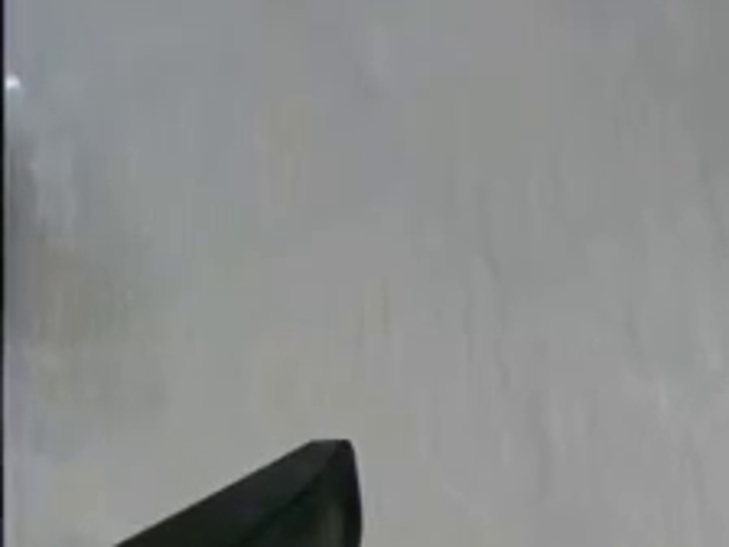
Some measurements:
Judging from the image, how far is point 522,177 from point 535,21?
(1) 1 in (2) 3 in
(2) 3 in

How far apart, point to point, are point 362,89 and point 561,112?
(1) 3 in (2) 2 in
(1) 3 in

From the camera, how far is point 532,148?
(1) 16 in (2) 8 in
(1) 16 in

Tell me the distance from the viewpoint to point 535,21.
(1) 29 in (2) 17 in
(2) 17 in

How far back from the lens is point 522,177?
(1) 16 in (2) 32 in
(1) 16 in

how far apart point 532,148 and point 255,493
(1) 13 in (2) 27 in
(1) 13 in

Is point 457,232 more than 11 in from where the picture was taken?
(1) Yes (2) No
(1) Yes

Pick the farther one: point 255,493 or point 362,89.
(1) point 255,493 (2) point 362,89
(2) point 362,89

